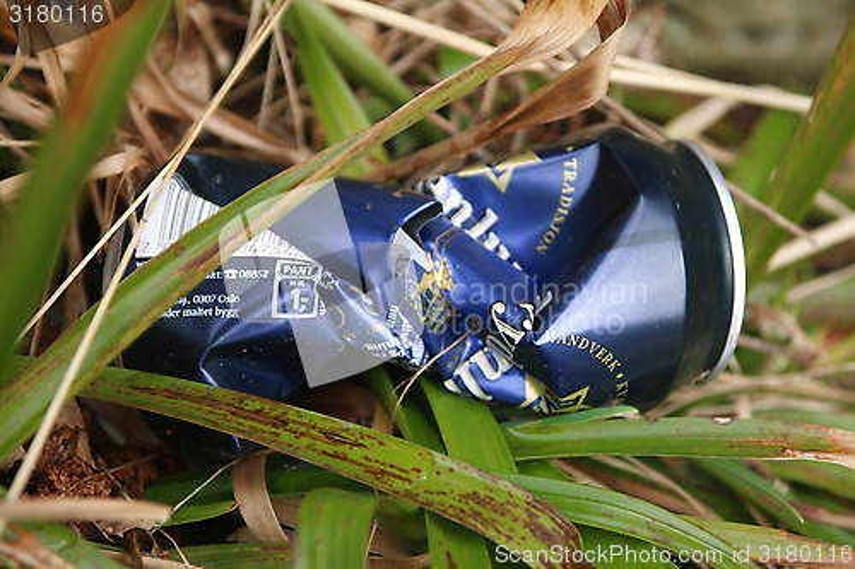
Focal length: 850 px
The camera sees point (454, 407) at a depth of 20.9 cm.
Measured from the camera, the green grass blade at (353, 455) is 18.1 cm away.
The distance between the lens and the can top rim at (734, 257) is 20.3 cm.
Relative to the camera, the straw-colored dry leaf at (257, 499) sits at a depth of 20.0 cm.
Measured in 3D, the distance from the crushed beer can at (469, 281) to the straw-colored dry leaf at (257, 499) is 7.1 cm.
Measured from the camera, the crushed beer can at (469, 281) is 20.2 cm away.
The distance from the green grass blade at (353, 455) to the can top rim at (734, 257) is 10.1 cm.
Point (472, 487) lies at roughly 18.1 cm from the camera.
